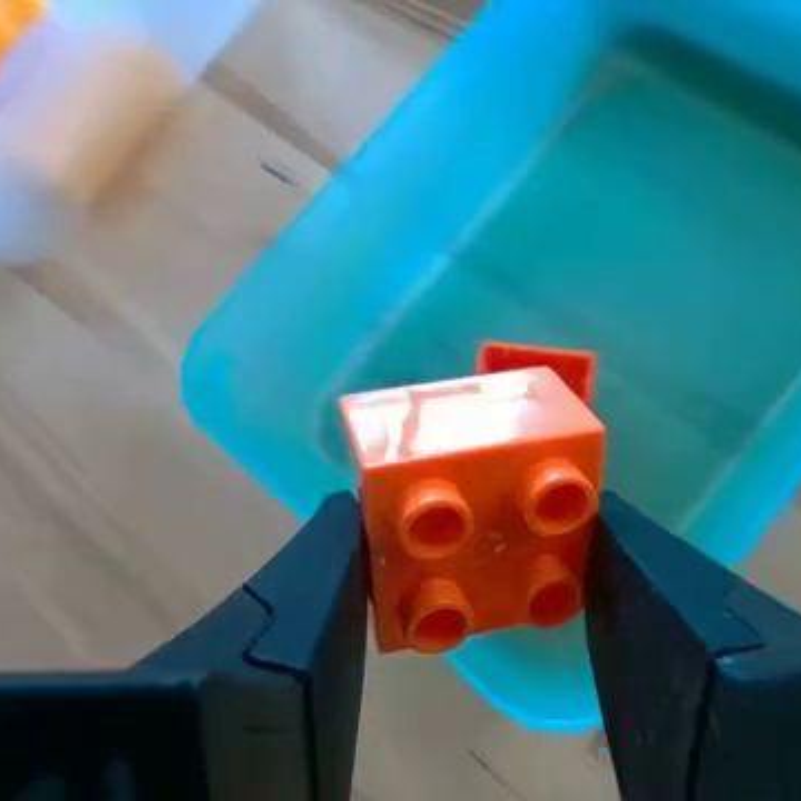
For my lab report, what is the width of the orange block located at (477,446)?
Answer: 3 cm
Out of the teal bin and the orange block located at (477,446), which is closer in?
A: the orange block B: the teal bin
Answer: A
